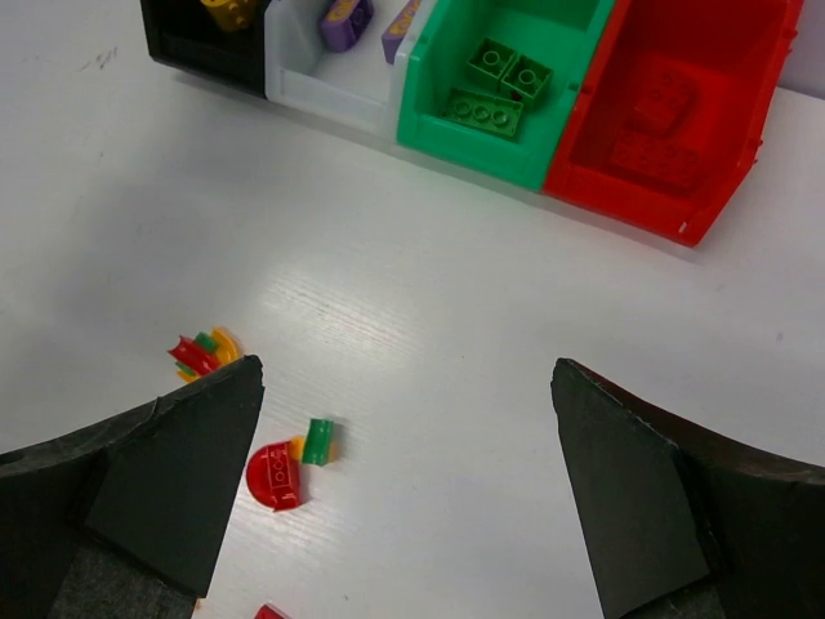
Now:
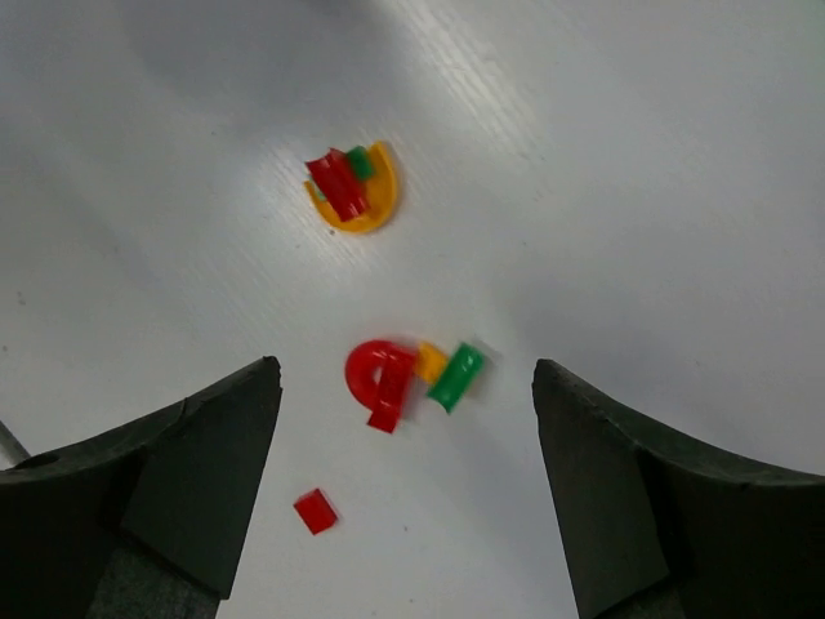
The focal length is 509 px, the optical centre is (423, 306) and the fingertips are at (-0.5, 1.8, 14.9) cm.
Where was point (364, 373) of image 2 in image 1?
[261, 477]
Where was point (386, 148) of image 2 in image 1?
[222, 330]
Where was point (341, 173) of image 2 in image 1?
[195, 350]
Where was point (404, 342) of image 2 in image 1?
[280, 444]
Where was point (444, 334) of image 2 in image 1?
[300, 422]
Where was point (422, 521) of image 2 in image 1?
[359, 585]
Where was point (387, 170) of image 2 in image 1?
[227, 341]
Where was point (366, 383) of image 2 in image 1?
[264, 485]
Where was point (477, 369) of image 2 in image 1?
[331, 428]
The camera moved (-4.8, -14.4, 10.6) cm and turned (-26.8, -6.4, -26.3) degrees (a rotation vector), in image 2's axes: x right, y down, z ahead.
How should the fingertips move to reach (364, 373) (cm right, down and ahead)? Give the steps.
Same point in image 1: (261, 477)
Lens distortion: small
With the camera's turn undone = (261, 477) rotated by (26.8, 6.4, 26.3) degrees = (320, 166)
Parallax in y = 166 − 373 = -207 px
Pixels from centre = 166 − 306 = -140 px
Depth = (focal length × move down − pixels from centre × move ahead) / parallax = (509 × (-14.4) − (-140) × 10.6) / (-207) = (-7329.6 − (-1484)) / (-207) = -5845.6 / (-207) = 28.2 cm
Right of the camera = (x − centre x) × depth / focal length = (364 − 423) × 28.2 / 509 = -3.3 cm
Down from the camera = (y − centre y) × depth / focal length = (373 − 306) × 28.2 / 509 = 3.7 cm
Offset = (right, down, depth) − fingertips = (-3.3, 3.7, 28.2) − (-0.5, 1.8, 14.9) = (-2.8, 1.9, 13.3) cm
Would closing now pinch that exact spot? no
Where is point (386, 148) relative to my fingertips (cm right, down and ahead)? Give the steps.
Same point in image 1: (222, 330)
Lens distortion: small
With the camera's turn undone = (222, 330) rotated by (26.8, 6.4, 26.3) degrees = (331, -2)
Parallax in y = -2 − 148 = -150 px
Pixels from centre = -2 − 306 = -308 px
Depth = (focal length × move down − pixels from centre × move ahead) / parallax = (509 × (-14.4) − (-308) × 10.6) / (-150) = (-7329.6 − (-3264.8)) / (-150) = -4064.8 / (-150) = 27.1 cm
Right of the camera = (x − centre x) × depth / focal length = (386 − 423) × 27.1 / 509 = -2.0 cm
Down from the camera = (y − centre y) × depth / focal length = (148 − 306) × 27.1 / 509 = -8.4 cm
Offset = (right, down, depth) − fingertips = (-2.0, -8.4, 27.1) − (-0.5, 1.8, 14.9) = (-1.5, -10.2, 12.2) cm
Would closing now pinch that exact spot? no
